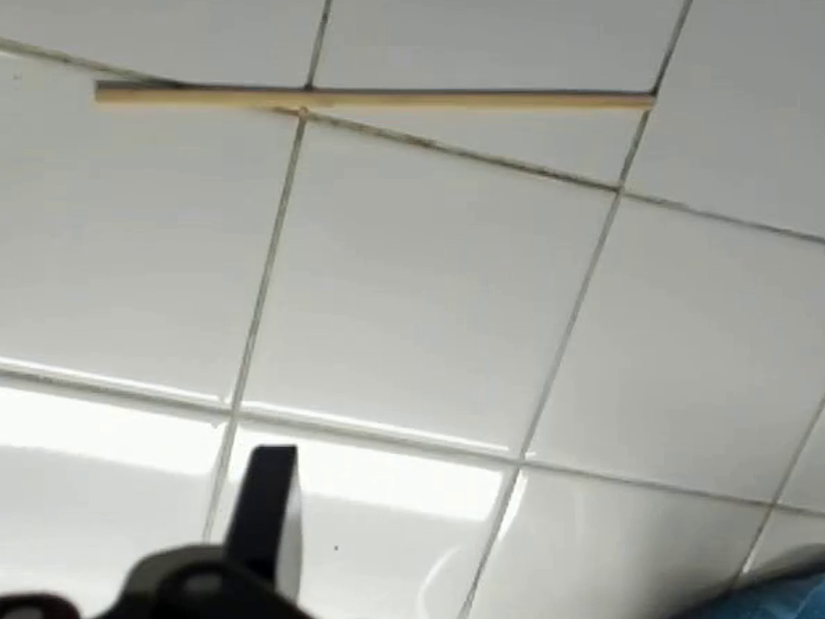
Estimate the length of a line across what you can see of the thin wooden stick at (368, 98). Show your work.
True size ≈ 17.8 cm
Opposite edges: (96, 93), (651, 104)
Size in pixels = √((651 - 96)² + (104 - 93)²) = 555 px
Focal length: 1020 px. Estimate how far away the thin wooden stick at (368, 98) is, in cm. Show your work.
Distance = focal length × true size / size in pixels = 1020 × 17.8 / 555 = 32.7 cm
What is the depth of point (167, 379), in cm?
36.1
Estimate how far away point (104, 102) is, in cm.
31.7
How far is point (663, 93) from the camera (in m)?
0.334
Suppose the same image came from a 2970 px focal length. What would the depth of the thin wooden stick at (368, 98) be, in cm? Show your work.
Distance = focal length × true size / size in pixels = 2970 × 17.8 / 555 = 95.3 cm
